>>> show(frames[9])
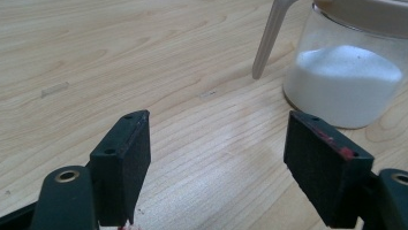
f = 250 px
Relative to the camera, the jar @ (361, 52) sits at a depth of 16 cm.
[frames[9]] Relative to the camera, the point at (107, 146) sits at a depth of 7 cm.
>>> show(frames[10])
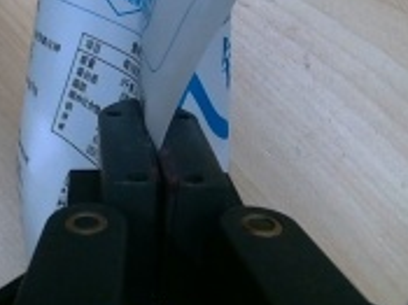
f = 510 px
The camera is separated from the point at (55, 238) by 7 cm.
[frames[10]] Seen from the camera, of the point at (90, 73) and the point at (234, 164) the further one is the point at (234, 164).
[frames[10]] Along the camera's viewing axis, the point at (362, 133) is 26 cm out.
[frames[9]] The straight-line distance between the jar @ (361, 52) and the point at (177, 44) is 17 cm.
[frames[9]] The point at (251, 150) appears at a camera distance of 17 cm.
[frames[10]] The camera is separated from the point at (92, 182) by 9 cm.
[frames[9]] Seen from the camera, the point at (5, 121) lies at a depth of 17 cm.
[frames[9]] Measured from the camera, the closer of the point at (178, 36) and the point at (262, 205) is the point at (262, 205).
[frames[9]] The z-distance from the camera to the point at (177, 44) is 27 cm.
